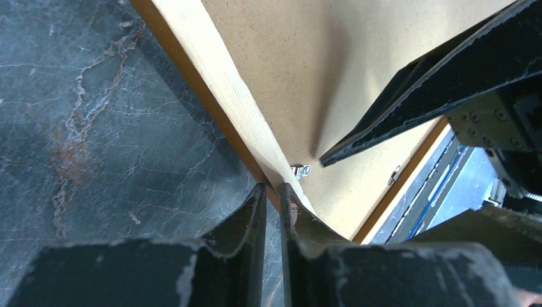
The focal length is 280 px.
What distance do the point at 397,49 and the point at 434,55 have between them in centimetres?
7.0

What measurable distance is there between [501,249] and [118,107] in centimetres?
17.8

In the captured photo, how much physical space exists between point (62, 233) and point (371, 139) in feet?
0.451

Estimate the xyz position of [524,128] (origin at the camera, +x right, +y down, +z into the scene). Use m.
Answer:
(0.109, -0.011, 0.120)

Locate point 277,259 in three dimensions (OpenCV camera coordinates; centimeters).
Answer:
(0.1, 7.8, 20.4)

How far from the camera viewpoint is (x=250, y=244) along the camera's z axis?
2.97 inches

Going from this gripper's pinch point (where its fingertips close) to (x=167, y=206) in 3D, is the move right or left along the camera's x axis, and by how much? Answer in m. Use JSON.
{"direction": "left", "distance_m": 0.049}

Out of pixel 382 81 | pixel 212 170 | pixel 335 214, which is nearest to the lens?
pixel 212 170

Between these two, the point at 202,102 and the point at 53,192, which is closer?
the point at 53,192

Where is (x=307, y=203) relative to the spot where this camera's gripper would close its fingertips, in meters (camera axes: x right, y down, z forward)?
(0.022, 0.013, 0.029)

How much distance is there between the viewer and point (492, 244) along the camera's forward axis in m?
0.135

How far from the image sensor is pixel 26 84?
8.4 centimetres

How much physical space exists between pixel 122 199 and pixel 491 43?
149 millimetres

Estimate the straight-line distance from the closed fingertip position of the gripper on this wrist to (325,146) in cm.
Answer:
5.3

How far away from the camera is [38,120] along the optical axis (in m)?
0.088

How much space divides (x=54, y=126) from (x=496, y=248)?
0.632ft

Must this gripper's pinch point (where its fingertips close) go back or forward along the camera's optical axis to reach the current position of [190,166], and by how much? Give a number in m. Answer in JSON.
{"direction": "back", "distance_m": 0.018}

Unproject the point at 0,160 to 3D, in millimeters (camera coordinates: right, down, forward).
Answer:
(-86, 2, 86)

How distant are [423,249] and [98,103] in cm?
10.8

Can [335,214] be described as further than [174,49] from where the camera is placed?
Yes

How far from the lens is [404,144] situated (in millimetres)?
270

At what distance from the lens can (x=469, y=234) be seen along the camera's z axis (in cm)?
15.0

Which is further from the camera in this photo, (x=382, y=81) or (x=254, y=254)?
(x=382, y=81)

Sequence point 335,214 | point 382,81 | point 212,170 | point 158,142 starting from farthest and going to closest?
point 335,214 > point 382,81 > point 212,170 > point 158,142

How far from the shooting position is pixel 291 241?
77 mm

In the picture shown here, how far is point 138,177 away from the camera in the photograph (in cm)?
11.6

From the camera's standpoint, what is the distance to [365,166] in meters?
0.228
